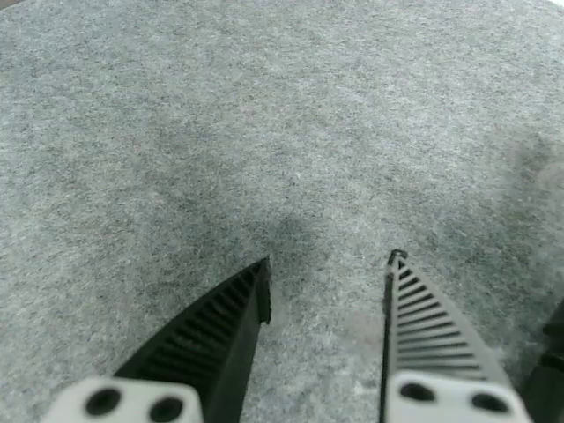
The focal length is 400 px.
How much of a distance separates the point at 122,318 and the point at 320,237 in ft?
0.362

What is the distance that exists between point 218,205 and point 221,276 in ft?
0.147

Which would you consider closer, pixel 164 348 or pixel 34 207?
pixel 164 348

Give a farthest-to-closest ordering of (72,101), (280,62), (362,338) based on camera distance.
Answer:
(280,62), (72,101), (362,338)

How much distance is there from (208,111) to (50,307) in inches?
6.07

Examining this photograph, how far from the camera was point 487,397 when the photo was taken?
0.071 m

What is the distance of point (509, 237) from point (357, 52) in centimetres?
18.4

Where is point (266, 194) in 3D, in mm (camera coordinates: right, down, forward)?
(-10, -10, 239)

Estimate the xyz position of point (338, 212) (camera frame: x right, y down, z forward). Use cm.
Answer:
(3.3, 0.1, 23.5)

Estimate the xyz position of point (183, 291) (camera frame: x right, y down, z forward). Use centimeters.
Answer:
(-5.1, 4.1, 20.3)

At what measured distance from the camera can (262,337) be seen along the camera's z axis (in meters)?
0.191

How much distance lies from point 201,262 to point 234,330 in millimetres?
115

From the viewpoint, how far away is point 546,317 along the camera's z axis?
20.6 centimetres

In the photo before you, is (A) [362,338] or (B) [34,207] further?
(B) [34,207]

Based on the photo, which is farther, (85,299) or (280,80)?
(280,80)

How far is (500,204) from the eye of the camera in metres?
0.245

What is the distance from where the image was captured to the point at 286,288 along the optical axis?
0.206 m

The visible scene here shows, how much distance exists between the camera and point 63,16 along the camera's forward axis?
0.327m

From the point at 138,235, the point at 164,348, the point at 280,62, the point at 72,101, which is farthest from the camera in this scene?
the point at 280,62

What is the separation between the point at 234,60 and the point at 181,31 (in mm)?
57

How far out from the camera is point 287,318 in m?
0.198

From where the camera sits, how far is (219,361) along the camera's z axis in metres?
0.091

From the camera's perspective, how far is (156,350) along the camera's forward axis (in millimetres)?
91
